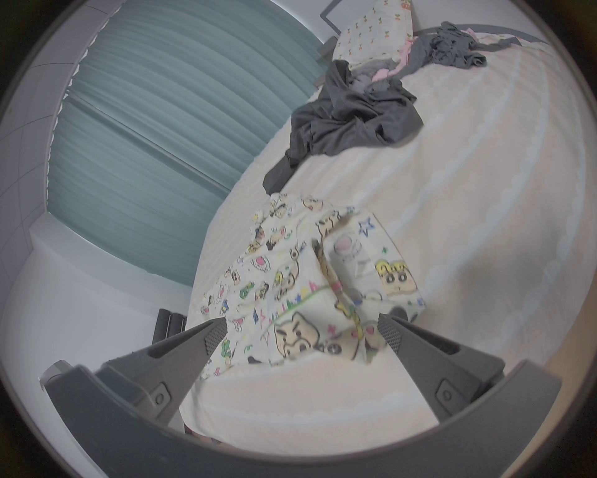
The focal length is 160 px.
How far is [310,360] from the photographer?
6.43 inches

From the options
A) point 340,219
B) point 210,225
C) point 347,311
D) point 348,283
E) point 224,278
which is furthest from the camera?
point 210,225

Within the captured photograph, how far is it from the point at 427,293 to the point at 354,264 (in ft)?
0.278

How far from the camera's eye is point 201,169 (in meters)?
1.310

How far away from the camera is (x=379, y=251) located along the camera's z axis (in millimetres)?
169

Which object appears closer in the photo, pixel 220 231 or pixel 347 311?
pixel 347 311

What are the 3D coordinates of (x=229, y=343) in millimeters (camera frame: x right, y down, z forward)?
(-144, 216, 282)

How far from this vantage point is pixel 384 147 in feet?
0.740

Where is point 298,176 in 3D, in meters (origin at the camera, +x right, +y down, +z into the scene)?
(0.001, -0.165, 0.405)

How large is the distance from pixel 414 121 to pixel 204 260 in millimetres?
1078

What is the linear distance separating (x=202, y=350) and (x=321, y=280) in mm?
101

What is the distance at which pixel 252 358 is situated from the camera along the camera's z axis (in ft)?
0.709

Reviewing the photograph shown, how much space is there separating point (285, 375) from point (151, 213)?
2.077m

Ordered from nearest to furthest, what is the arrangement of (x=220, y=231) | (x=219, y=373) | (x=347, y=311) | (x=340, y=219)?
(x=347, y=311) → (x=340, y=219) → (x=219, y=373) → (x=220, y=231)

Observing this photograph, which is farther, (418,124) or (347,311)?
(418,124)

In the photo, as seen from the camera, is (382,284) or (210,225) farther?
(210,225)

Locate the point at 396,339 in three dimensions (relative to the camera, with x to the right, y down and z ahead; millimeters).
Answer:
(50, 51, 66)

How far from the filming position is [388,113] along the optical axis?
0.211 meters

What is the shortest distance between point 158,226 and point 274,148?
5.546 ft

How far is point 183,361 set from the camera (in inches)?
1.88

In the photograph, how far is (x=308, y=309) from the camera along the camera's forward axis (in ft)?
0.422

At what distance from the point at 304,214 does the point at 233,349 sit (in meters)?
0.294

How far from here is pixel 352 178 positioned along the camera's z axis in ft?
0.826
